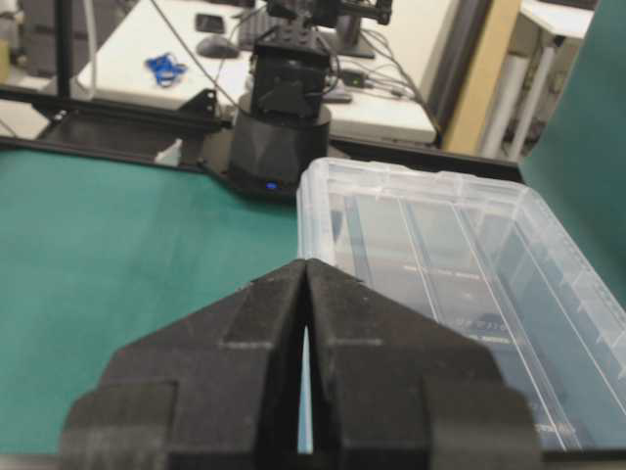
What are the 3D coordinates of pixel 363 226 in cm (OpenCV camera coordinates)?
(4.5, -1.4, 52.7)

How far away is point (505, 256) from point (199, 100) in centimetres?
57.4

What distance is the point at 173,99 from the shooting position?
1060 mm

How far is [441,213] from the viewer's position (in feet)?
1.725

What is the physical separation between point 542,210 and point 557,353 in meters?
0.121

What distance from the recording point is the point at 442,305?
0.462 m

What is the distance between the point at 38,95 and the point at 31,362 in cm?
54.7

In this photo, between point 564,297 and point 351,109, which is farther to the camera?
point 351,109

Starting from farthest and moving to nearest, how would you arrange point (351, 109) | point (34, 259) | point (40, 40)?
1. point (40, 40)
2. point (351, 109)
3. point (34, 259)

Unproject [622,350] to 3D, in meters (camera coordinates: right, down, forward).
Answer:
(0.187, 0.064, 0.379)

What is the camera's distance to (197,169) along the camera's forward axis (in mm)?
813

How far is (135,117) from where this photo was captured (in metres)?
0.918

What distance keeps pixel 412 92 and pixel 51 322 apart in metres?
1.064

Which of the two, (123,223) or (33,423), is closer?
(33,423)

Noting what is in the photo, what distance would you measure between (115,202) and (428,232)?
0.369 metres

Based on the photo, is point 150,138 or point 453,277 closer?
point 453,277

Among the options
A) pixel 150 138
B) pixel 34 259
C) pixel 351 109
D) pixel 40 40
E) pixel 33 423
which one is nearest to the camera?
pixel 33 423

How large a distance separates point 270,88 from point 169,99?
38.8 centimetres

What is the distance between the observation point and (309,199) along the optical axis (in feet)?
1.530

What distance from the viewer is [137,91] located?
3.472 ft

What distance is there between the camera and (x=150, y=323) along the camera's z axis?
55.6 centimetres

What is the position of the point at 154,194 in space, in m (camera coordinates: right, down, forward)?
(-0.182, -0.058, 0.746)

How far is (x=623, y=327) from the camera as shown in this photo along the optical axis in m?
0.384
